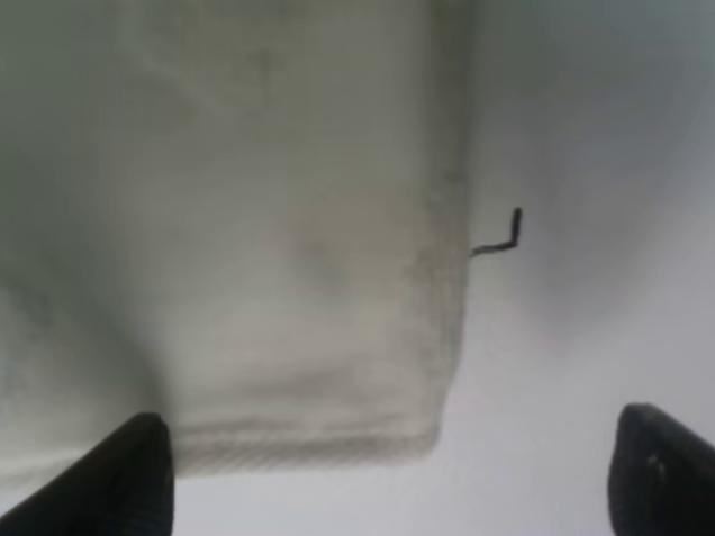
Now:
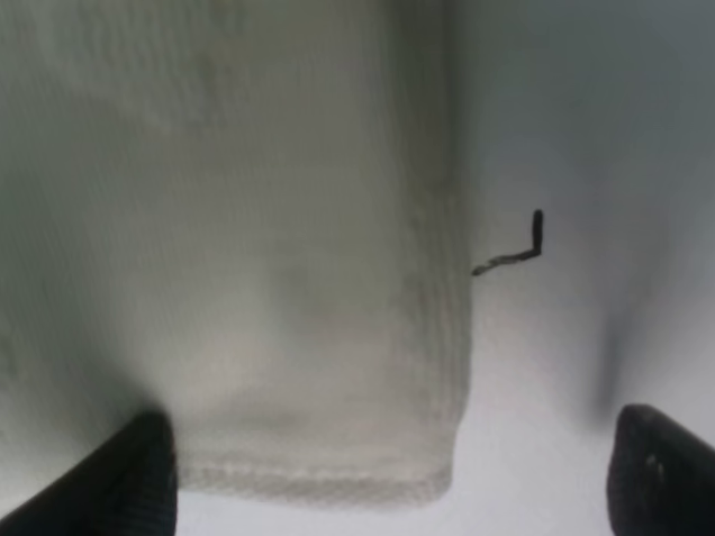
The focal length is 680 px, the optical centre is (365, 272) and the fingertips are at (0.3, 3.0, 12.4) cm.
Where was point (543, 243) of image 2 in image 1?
[520, 236]
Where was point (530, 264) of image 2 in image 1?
[507, 254]
